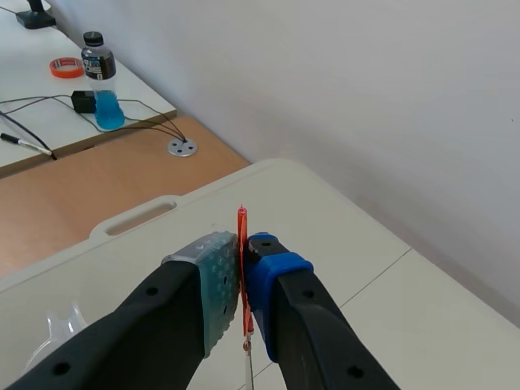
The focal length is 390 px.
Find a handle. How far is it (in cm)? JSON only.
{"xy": [141, 214], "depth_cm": 54.9}
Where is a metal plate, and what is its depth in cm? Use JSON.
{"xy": [181, 149], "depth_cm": 98.6}
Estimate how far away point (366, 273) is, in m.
0.523
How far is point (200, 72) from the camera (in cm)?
96.6
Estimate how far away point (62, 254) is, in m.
0.477
